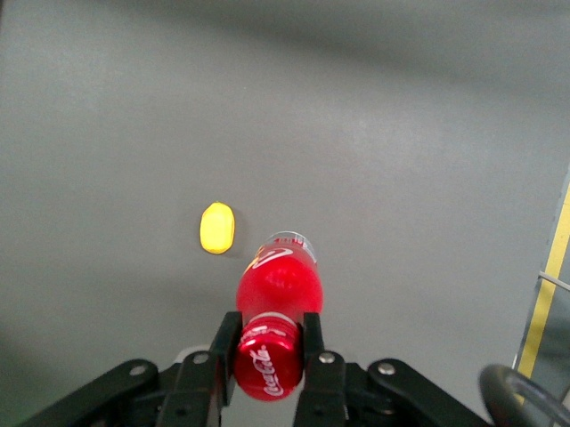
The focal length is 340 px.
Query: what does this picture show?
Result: It shows a black gripper with a red bottle between its fingers over a grey surface, with a small yellow object nearby.
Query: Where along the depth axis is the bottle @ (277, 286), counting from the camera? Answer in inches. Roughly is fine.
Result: 7
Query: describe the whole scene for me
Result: A black two-fingered gripper is at the bottom of the view, with a red bottle with white lettering on its cap between its fingers. A small yellow rounded object sits on a plain grey surface just beyond the bottle, to its left. At the right edge there's a yellow stripe and part of a dark curved, cable-like thing.
